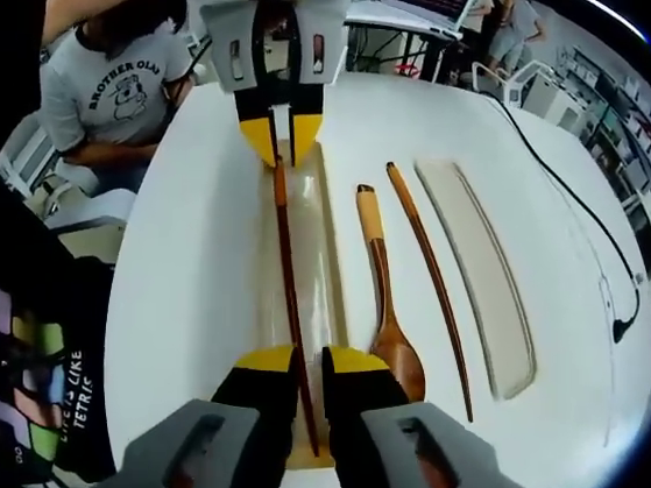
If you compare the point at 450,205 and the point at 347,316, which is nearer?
the point at 347,316

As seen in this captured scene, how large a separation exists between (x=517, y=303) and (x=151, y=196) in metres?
0.342

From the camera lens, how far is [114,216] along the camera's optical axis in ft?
0.841

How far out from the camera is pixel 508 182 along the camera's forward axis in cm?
23.3

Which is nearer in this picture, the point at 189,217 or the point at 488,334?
the point at 488,334

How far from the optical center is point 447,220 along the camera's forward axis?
0.633 ft

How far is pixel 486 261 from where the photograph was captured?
176 mm

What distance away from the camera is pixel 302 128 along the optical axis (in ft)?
0.494

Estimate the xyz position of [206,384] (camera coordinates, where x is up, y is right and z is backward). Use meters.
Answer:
(-0.088, -0.071, -0.119)

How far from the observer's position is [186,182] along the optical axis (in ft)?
0.643

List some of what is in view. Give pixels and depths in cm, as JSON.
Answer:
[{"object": "chopstick", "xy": [287, 270], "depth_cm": 16.0}, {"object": "case", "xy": [322, 248], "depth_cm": 17.1}]

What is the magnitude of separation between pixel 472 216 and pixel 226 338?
22.4cm

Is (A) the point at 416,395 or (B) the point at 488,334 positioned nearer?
(A) the point at 416,395

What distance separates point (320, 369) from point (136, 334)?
0.428 ft

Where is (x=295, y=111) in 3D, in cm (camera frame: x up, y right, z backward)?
(8.5, -1.9, -14.0)

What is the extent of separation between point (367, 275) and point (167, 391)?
0.519 ft

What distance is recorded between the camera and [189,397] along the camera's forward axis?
11.3 centimetres

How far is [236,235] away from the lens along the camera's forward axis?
0.172 m
